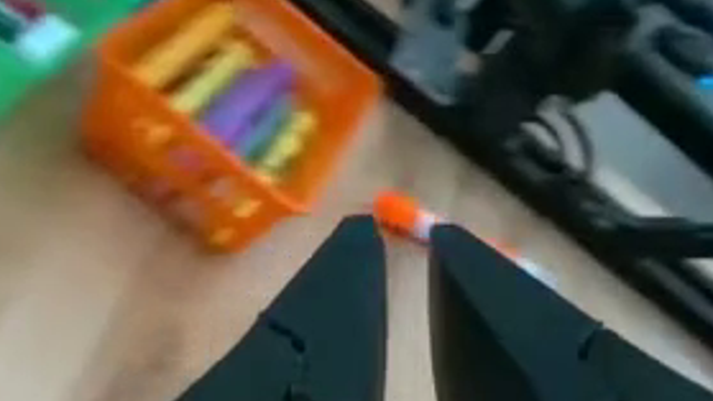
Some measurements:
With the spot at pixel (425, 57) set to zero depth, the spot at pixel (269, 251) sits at -21.1 cm.
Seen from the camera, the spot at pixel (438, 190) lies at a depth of 54.7 cm.
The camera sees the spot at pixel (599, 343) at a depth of 7.3 cm.
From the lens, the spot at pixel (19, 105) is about 35.8 cm away.
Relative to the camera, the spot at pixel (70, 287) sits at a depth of 31.9 cm.
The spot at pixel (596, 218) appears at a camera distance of 62.3 cm.
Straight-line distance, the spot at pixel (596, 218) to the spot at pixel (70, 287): 41.9 cm.
